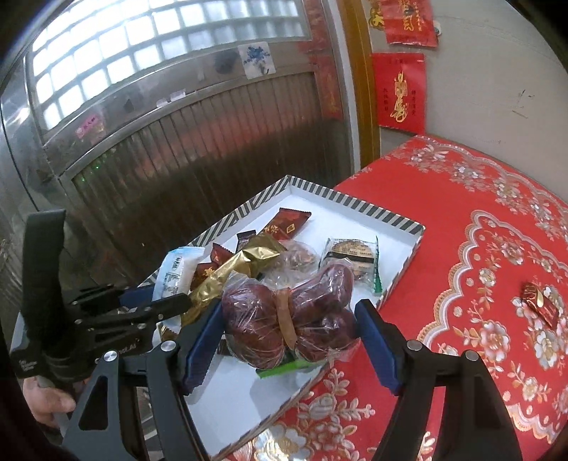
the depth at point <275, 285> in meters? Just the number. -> 0.19
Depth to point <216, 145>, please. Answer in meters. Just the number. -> 0.40
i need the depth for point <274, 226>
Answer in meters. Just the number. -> 0.26
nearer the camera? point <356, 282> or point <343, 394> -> point <343, 394>
